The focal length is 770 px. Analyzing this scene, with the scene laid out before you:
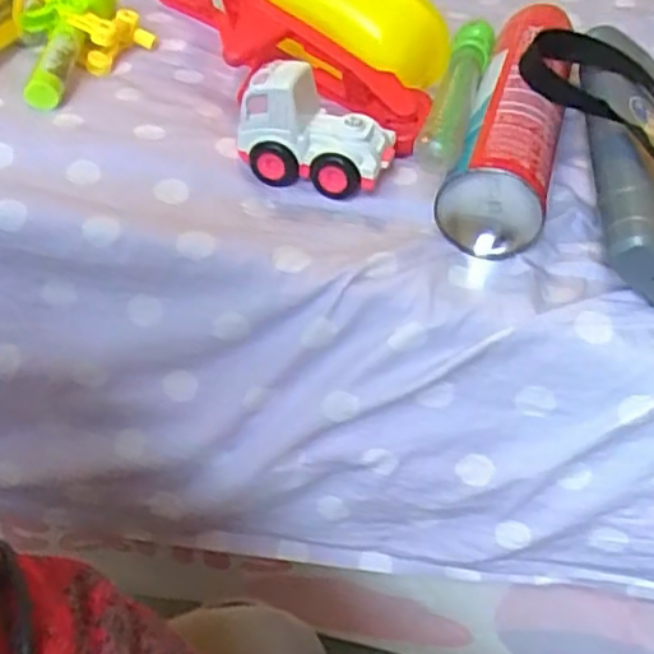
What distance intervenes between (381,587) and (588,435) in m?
0.194

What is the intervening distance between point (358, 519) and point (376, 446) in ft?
0.231

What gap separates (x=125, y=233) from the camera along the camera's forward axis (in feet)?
1.479

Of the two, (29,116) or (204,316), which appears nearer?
(204,316)

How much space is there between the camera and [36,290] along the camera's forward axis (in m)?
0.476

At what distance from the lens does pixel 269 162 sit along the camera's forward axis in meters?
0.495

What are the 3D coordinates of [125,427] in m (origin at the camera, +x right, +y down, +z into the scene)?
(-0.129, 0.064, 0.499)

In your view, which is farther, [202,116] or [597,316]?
[202,116]

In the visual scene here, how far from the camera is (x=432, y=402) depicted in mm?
465

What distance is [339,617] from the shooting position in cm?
59.9

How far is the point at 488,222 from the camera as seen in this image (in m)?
0.465

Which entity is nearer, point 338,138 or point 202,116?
point 338,138

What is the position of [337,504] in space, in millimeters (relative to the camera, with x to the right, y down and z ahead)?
(7, 115, 511)

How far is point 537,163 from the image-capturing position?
1.513ft

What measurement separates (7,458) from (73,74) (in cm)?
28.0

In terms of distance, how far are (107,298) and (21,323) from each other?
62 millimetres

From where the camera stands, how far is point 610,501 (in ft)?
1.538

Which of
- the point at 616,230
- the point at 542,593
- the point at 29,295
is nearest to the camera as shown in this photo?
the point at 616,230

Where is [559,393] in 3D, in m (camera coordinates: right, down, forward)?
(0.134, 0.038, 0.449)

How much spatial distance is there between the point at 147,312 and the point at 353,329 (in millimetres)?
127

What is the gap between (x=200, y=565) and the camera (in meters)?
0.576

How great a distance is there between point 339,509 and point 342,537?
0.086ft

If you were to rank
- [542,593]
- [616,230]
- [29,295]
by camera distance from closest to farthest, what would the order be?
[616,230] → [29,295] → [542,593]
